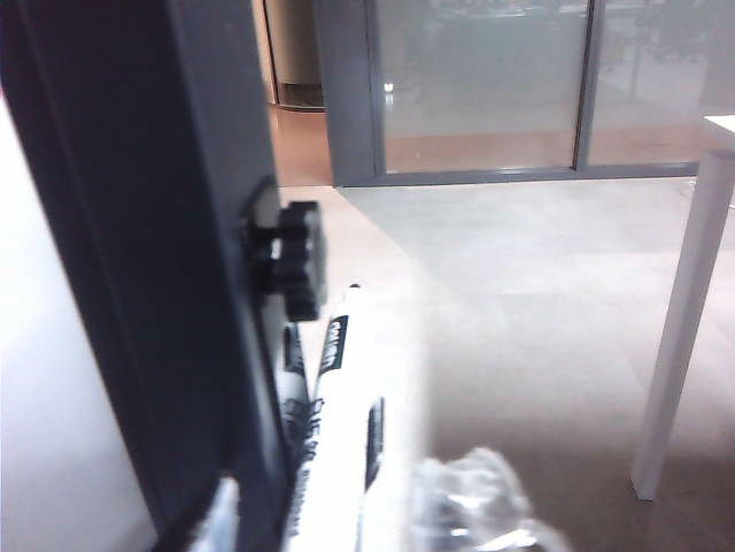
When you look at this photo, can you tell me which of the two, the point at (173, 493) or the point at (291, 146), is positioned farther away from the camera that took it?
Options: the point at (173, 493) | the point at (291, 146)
the point at (291, 146)

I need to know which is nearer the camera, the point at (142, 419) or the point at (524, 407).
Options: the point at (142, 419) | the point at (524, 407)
the point at (142, 419)

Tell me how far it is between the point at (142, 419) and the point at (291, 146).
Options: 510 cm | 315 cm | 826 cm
315 cm

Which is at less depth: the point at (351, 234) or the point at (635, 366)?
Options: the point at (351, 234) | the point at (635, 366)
the point at (635, 366)

